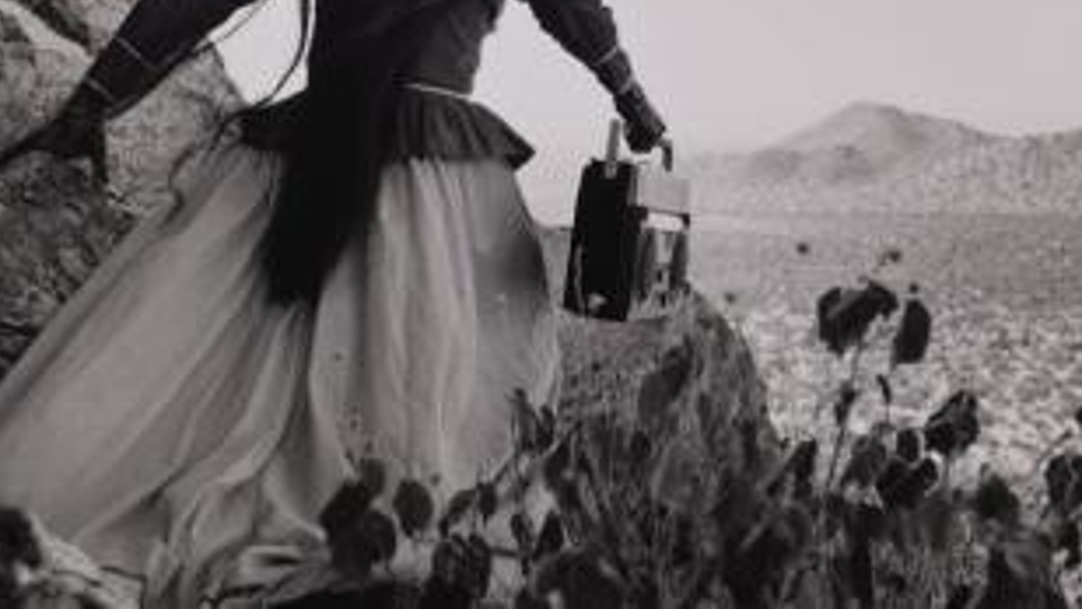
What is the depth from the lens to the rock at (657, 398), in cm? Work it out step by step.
Opposite edges: (557, 401), (769, 401)
True size parallel to the image plane: about 27.9 cm
Apparent size = 769 - 557 = 212 px
Focal length: about 1530 px
Depth = focal length * true size / apparent size = 1530 * 27.9 / 212 = 201.4 cm
